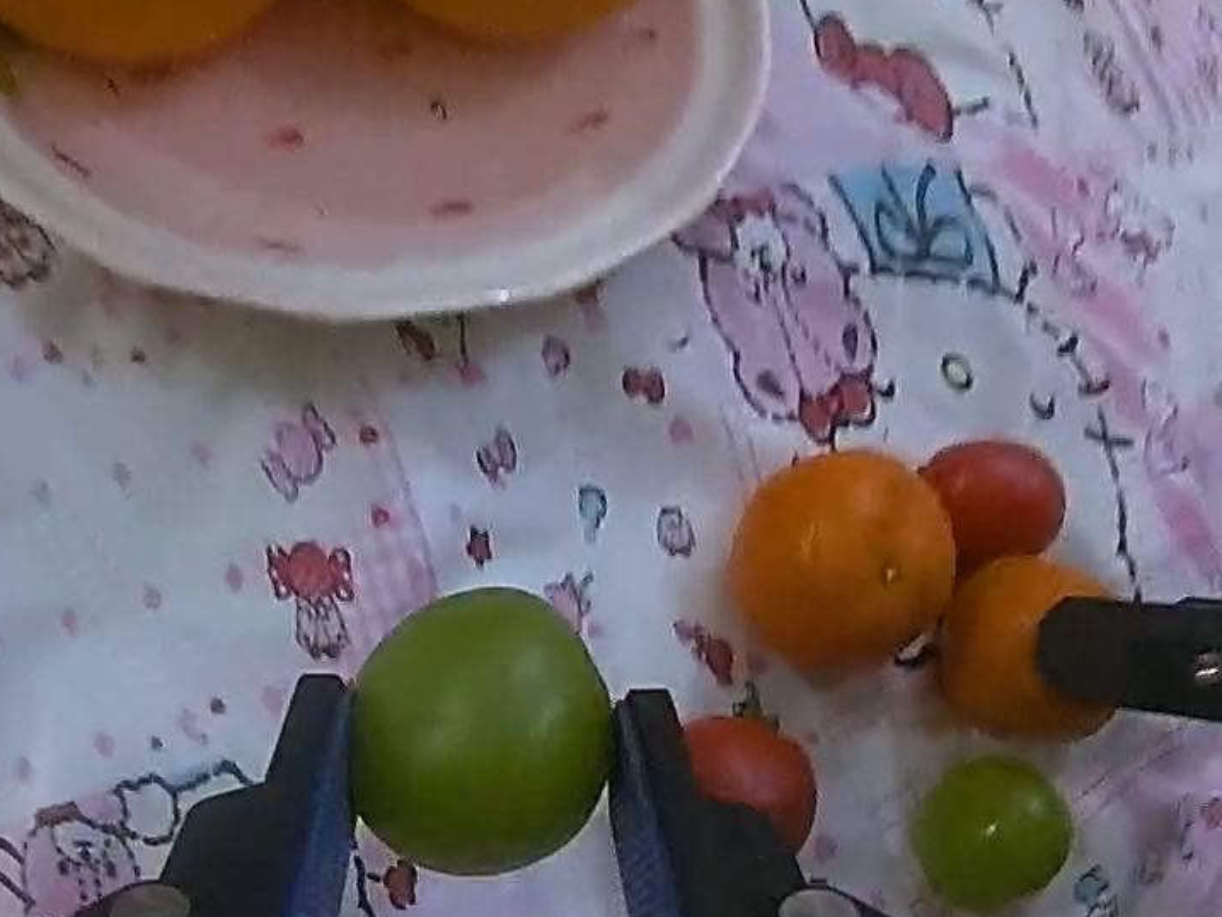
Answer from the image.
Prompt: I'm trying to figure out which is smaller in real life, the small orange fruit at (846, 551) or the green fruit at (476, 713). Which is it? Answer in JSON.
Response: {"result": "green fruit"}

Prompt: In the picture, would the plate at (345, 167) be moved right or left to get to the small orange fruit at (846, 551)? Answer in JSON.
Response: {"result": "right"}

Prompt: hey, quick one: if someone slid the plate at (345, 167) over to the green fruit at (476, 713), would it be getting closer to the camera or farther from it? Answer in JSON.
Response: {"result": "closer"}

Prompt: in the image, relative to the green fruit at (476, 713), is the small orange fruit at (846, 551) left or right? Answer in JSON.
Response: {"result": "right"}

